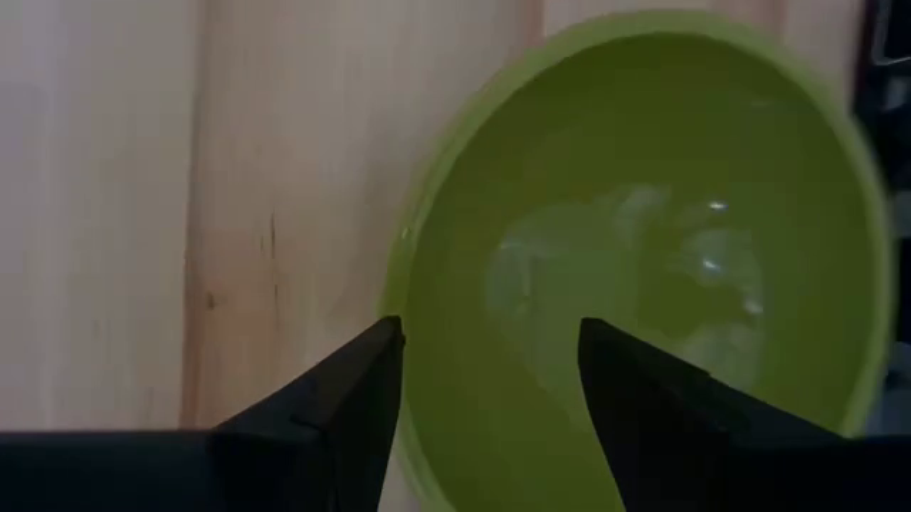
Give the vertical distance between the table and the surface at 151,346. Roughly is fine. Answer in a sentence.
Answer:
It's 0 inches up.
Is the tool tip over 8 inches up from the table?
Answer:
No
